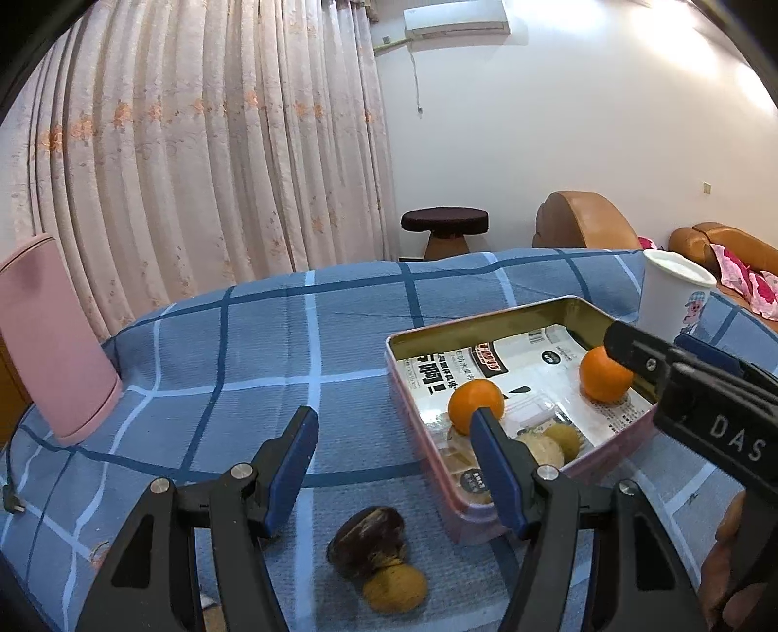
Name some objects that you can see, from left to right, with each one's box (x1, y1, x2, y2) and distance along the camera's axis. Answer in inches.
brown mushroom: [326, 506, 407, 580]; 4.2 in
round brown stool: [401, 207, 489, 261]; 73.0 in
plastic food packet: [444, 391, 593, 502]; 7.7 in
orange fruit: [448, 379, 505, 435]; 7.2 in
brown leather chair: [532, 191, 641, 249]; 43.0 in
orange fruit: [579, 346, 634, 403]; 7.2 in

